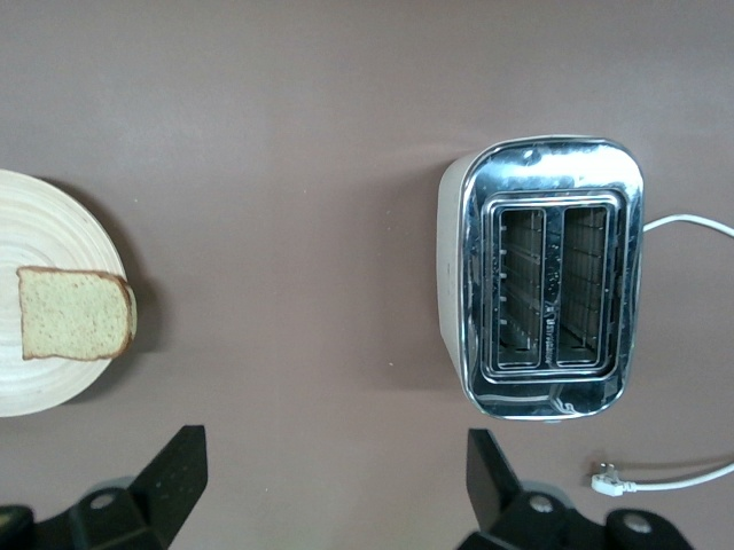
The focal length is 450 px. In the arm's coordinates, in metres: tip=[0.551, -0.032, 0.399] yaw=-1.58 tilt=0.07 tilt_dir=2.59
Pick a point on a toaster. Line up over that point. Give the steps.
Toaster: pixel (539, 245)
Where the gripper would land: (369, 268)
Offset right in the picture ≈ 0.155 m
Offset up in the picture ≈ 0.044 m
Picture right, in the arm's axes = (cos(yaw), sin(yaw)) = (cos(-1.58), sin(-1.58)) = (-0.009, -1.000)
Picture up, in the arm's axes = (-sin(yaw), cos(yaw)) = (1.000, -0.009)
Move = offset right × picture right + offset up × picture up = 0.155 × (-0.009, -1.000) + 0.044 × (1.000, -0.009) = (0.043, -0.155) m
Goal = tip + move = (0.551, -0.032) + (0.043, -0.155) = (0.594, -0.187) m
Length of the move = √(0.043² + (-0.155)²) = 0.161 m
Lined up before the move (within 0.02 m)? 0.161 ≥ 0.02, so no
